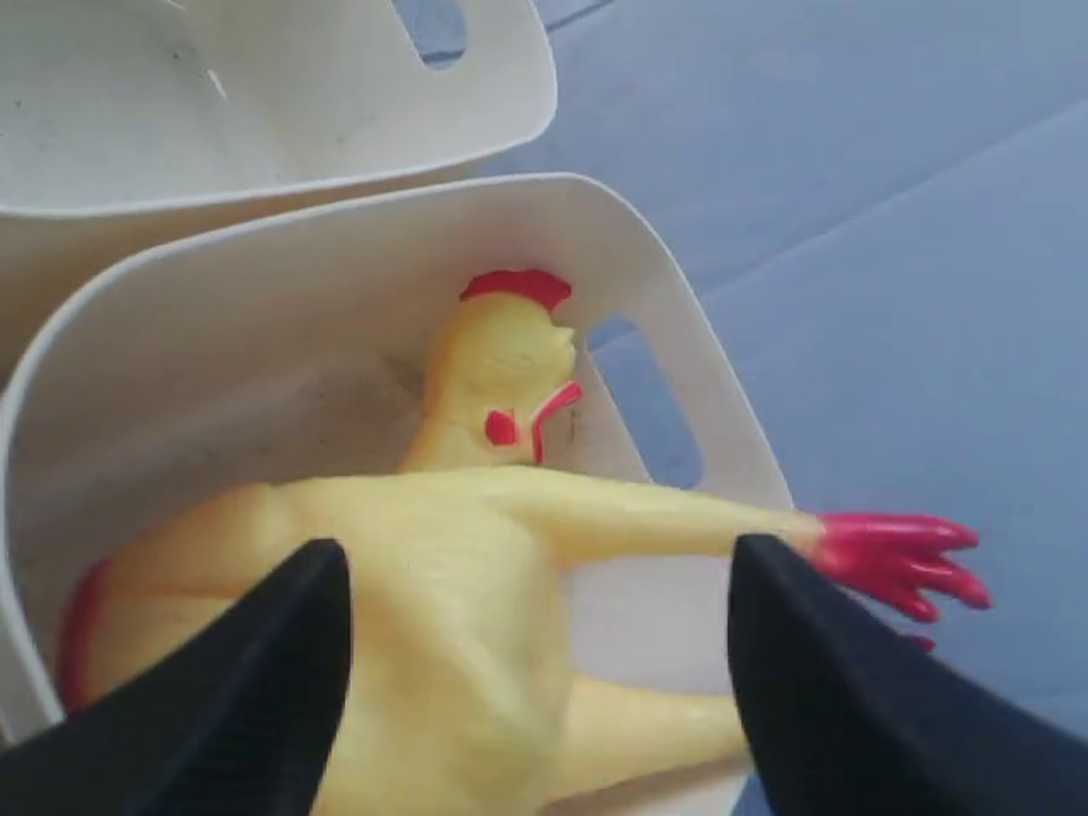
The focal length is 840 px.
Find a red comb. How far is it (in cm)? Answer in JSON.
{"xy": [534, 284], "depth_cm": 33.4}
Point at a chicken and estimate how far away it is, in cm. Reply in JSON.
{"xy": [470, 714], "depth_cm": 20.3}
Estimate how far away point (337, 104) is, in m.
0.352
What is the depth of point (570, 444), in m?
0.343
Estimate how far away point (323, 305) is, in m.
0.240
